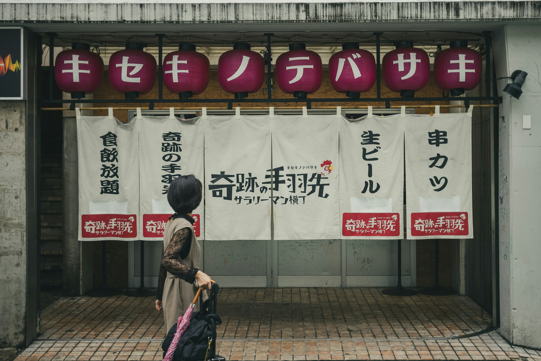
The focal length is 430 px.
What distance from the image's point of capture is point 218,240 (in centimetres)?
804

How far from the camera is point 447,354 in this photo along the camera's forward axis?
5785 mm

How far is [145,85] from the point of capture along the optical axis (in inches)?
260

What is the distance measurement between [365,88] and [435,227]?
2.38m

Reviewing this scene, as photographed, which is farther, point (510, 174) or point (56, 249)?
point (56, 249)

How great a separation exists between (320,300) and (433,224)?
274 cm

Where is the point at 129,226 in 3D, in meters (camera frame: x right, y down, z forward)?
(-2.22, 0.73, 6.88)

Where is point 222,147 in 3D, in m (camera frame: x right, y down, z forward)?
(-0.74, -0.51, 6.77)

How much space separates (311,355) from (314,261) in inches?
133

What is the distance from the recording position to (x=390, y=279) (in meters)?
9.08

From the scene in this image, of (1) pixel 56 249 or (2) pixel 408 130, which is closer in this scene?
(2) pixel 408 130

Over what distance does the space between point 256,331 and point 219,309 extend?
4.28 feet

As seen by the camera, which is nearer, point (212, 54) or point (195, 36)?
point (195, 36)

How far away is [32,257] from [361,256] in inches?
239

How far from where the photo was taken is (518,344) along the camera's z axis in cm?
607

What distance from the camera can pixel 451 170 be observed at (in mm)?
6699

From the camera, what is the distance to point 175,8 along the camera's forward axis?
6.05 metres

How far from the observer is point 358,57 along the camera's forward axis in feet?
20.9

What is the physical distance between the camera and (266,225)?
679 centimetres

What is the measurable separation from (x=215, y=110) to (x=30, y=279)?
4557mm

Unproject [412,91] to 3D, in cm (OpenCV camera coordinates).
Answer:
(215, -134, 658)
